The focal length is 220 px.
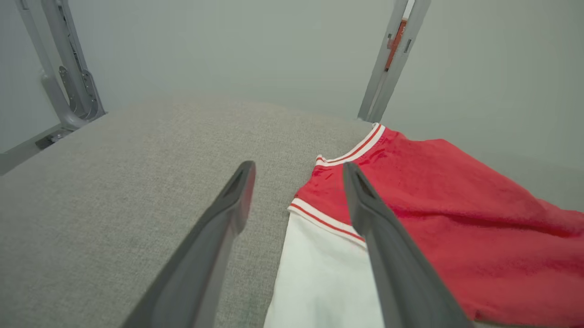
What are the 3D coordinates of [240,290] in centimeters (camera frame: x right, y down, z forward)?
(-3.8, 10.1, 16.3)

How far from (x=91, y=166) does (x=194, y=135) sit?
0.12m

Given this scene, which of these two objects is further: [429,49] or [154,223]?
[429,49]

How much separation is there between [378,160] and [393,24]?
19.98 inches

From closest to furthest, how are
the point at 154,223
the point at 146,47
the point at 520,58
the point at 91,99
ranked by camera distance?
the point at 154,223 < the point at 520,58 < the point at 146,47 < the point at 91,99

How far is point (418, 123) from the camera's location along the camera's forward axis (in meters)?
0.73

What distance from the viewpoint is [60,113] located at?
2.364 feet

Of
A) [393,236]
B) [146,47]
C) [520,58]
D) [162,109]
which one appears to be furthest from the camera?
[146,47]

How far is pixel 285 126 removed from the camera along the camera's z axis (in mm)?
358

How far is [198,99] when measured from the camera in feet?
1.35

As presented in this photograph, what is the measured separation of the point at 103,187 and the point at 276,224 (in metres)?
0.18

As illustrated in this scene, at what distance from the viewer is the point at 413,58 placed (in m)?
0.62

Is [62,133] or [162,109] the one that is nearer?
[162,109]

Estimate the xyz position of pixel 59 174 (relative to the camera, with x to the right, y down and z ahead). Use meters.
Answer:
(-0.252, 0.021, 0.228)

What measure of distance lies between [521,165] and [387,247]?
1.646 feet

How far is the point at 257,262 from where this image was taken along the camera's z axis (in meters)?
0.18

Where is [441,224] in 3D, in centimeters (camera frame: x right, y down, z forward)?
(13.5, 6.2, 19.6)

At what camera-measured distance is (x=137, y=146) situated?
10.89 inches

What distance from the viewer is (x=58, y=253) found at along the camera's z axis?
0.17 meters

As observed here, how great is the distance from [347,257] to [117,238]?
191 millimetres

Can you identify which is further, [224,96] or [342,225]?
[224,96]

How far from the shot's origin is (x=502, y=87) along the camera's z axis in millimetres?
630

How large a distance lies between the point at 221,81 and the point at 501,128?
94.1cm
